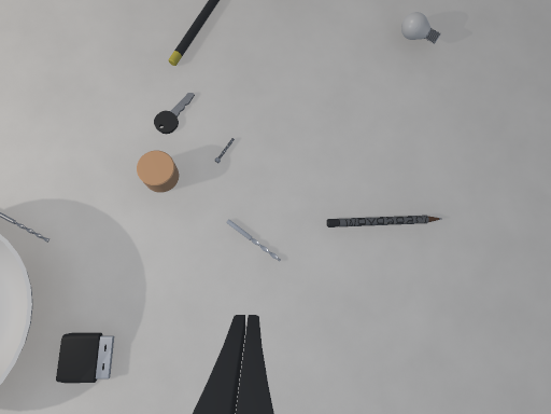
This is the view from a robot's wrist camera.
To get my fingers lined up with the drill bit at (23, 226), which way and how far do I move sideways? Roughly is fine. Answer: Left 8 in
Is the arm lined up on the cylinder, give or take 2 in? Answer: No
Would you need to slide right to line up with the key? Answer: No
